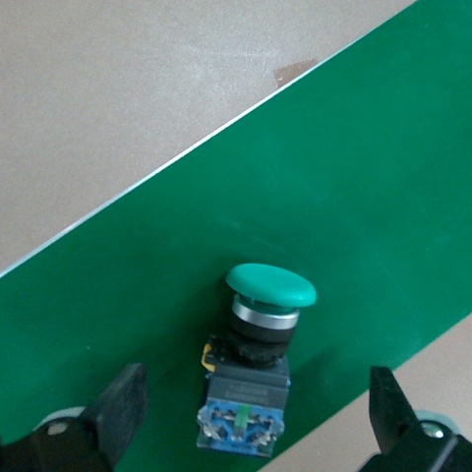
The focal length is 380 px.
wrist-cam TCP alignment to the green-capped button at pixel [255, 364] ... 3 mm to the left and 6 mm up
